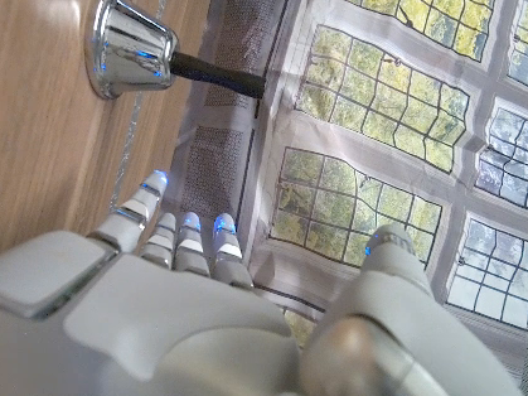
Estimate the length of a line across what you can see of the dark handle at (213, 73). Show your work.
Physical size ≈ 7.3 cm
Opposite edges: (170, 61), (263, 89)
Size in pixels = √((263 − 170)² + (89 − 61)²) = 97 px
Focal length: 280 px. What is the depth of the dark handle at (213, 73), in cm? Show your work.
Depth = focal length × physical size ÷ size in pixels = 280 × 7.3 ÷ 97 = 21.1 cm
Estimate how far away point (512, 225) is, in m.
0.577
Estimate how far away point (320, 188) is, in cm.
49.9
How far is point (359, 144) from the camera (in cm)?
51.7
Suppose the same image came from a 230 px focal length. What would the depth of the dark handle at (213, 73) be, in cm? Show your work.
Depth = focal length × physical size ÷ size in pixels = 230 × 7.3 ÷ 97 = 17.3 cm
